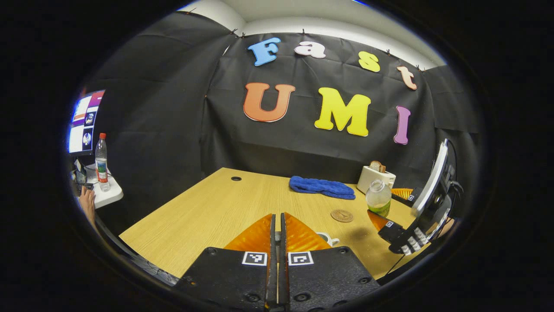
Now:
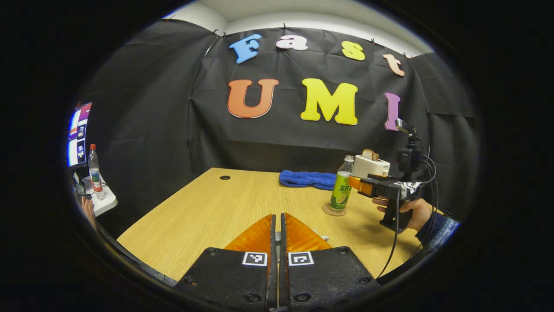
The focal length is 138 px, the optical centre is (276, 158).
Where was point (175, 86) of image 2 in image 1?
[192, 83]
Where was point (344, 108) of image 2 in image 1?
[356, 119]
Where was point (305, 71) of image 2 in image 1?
[322, 79]
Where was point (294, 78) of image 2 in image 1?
[310, 85]
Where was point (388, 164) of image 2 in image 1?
[393, 176]
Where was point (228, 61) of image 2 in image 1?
[246, 62]
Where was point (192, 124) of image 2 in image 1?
[206, 123]
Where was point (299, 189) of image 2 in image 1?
[308, 195]
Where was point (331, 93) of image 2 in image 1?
[345, 104]
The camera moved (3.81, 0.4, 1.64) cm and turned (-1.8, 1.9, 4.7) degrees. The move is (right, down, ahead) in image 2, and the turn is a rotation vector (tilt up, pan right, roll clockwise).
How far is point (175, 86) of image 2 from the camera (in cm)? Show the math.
Same point in image 1: (192, 83)
Lens distortion: too large to triangulate
Depth ~ 55.6 cm
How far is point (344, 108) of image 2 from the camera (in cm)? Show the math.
Same point in image 1: (356, 119)
Lens distortion: too large to triangulate
Depth ~ 66.7 cm
